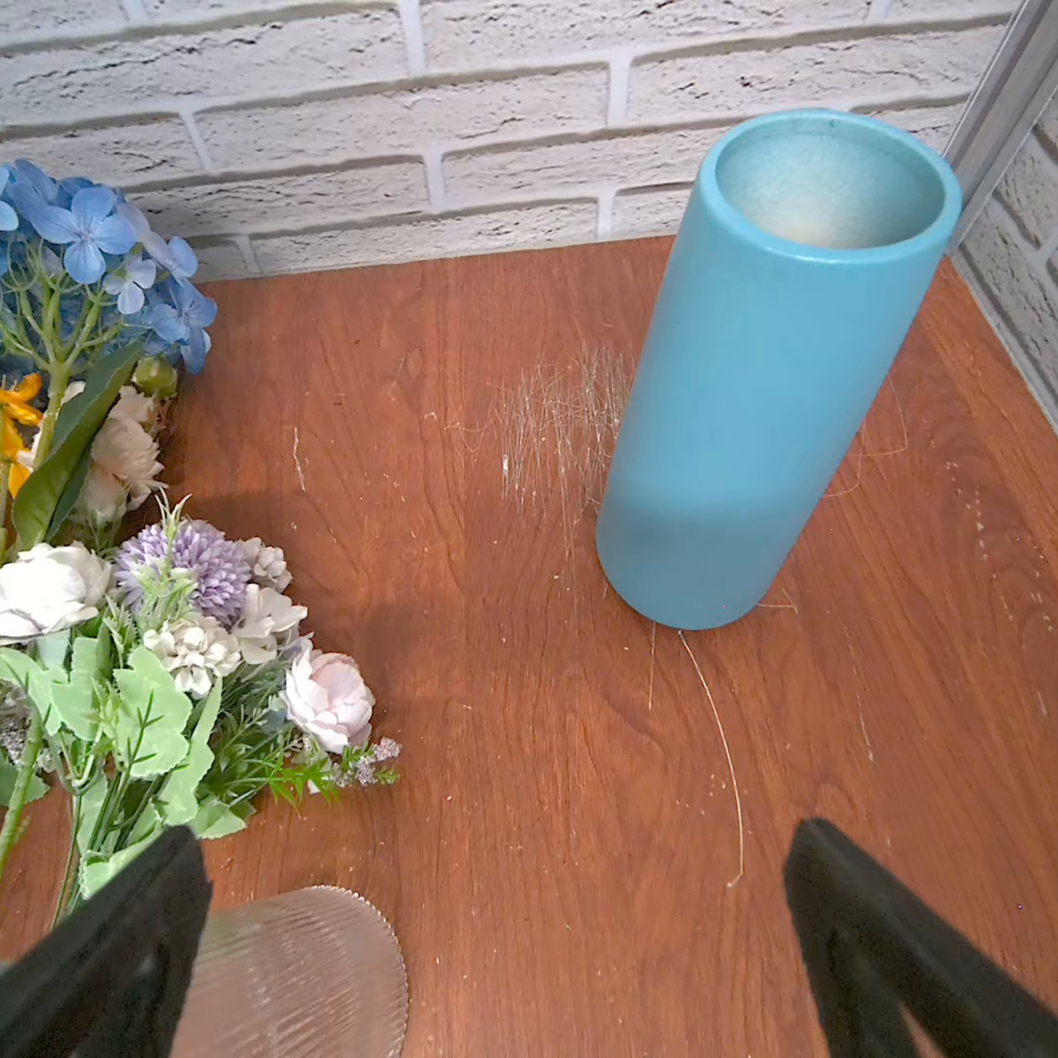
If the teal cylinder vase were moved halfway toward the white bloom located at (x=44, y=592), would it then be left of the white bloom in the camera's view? No
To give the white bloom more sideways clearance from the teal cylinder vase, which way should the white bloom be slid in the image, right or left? Left
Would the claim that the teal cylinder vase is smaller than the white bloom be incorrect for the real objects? Yes
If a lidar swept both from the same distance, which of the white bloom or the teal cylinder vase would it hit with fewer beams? The white bloom
